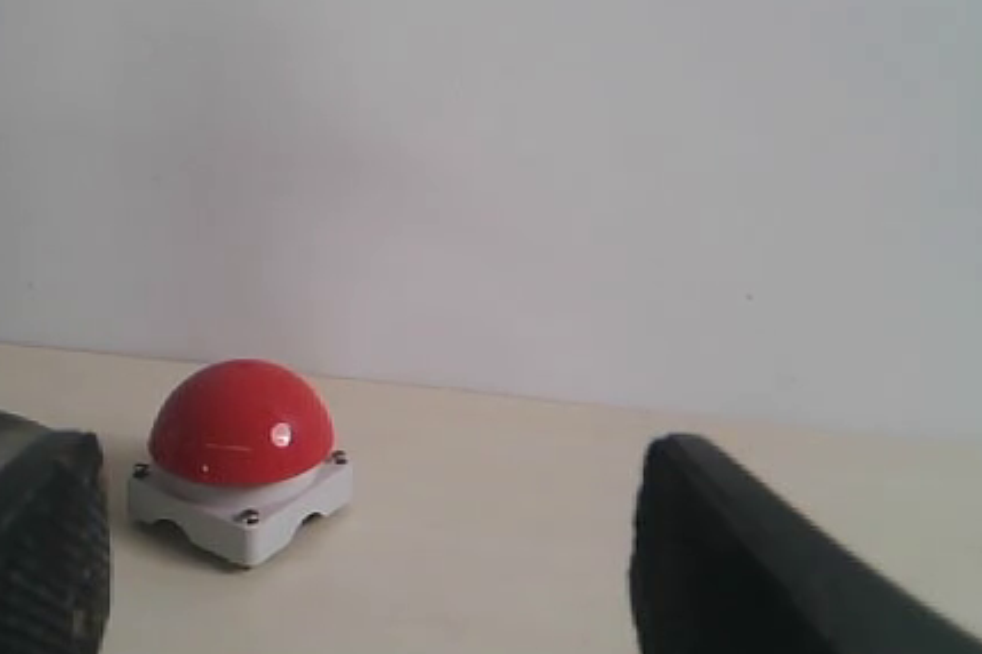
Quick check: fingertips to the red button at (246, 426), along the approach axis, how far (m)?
0.356 m
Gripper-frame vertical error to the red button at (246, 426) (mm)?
208 mm down
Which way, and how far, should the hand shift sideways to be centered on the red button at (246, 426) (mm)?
54 mm to the left
